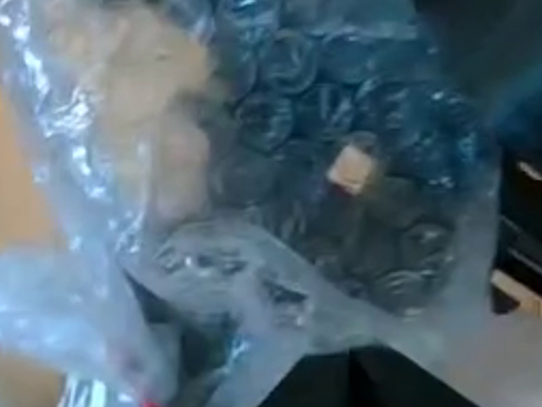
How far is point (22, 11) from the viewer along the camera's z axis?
11.4 cm

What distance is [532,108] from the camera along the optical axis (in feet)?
0.305

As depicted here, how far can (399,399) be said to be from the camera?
0.081 metres

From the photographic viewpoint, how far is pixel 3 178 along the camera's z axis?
0.281m

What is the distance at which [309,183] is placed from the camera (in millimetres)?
131

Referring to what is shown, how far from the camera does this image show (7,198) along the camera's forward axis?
27.6cm

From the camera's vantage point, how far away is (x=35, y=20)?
11.4 centimetres

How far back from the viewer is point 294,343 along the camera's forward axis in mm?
128

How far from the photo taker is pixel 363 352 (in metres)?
0.097
